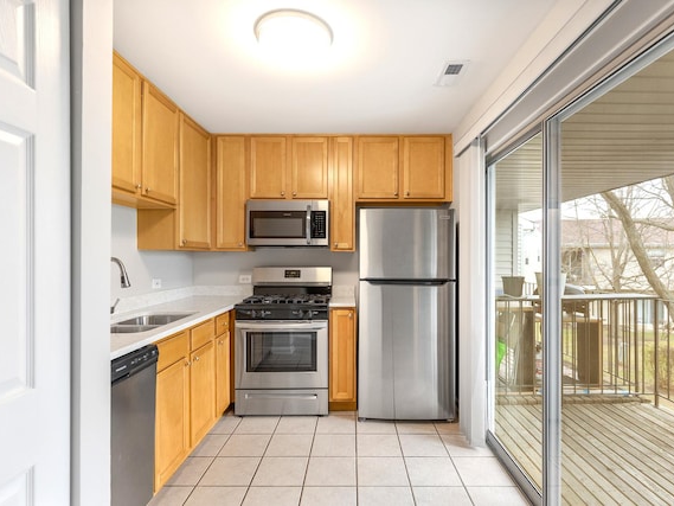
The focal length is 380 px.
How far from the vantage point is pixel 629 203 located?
1298 millimetres

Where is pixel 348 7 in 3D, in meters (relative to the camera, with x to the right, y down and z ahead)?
(0.05, -1.08, 1.68)

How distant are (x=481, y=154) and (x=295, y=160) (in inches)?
63.6

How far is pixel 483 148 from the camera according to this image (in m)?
2.69

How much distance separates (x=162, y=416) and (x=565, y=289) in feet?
7.01

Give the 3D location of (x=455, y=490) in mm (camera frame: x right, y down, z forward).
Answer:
(674, 1342, 2148)

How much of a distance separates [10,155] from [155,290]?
2508mm

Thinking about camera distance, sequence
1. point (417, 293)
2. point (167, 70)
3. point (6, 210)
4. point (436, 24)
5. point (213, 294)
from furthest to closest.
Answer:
1. point (213, 294)
2. point (417, 293)
3. point (167, 70)
4. point (436, 24)
5. point (6, 210)

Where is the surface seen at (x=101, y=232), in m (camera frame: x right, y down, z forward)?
(-0.63, -0.05, 1.05)

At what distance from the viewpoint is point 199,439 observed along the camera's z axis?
255 centimetres

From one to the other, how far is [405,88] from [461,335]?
183 cm

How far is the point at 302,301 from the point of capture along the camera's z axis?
11.1 ft

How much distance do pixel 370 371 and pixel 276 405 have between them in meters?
0.82

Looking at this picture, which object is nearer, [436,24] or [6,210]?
[6,210]

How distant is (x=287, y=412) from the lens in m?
3.15

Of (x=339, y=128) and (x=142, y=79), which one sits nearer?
(x=142, y=79)

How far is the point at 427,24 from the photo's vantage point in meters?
1.79

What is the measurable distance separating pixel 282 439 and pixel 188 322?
1.14 m

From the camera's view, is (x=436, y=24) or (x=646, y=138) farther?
(x=436, y=24)

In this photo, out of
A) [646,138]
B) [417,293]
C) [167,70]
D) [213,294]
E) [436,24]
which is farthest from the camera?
[213,294]

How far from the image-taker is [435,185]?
3.47 m

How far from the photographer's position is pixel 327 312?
3.19 m

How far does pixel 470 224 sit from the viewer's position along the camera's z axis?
272 cm
